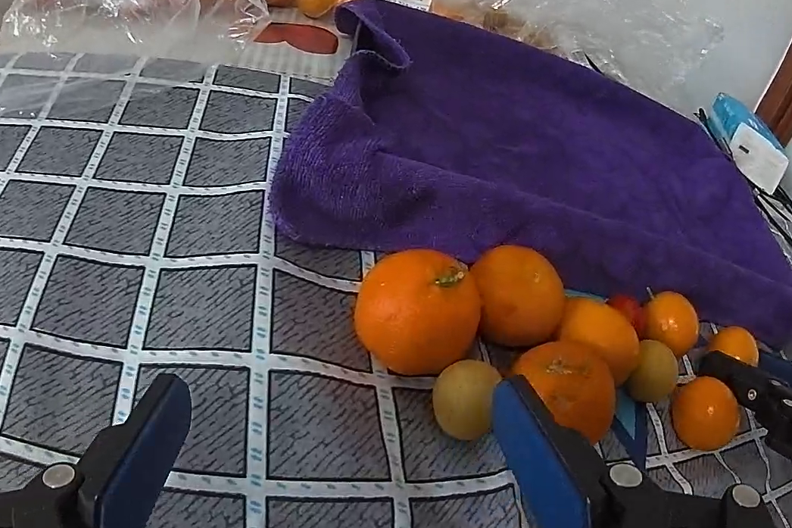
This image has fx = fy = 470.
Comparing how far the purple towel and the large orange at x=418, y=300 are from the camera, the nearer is the large orange.
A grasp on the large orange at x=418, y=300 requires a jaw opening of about 1.6 inches.
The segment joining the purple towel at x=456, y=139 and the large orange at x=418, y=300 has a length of 5.6 inches.
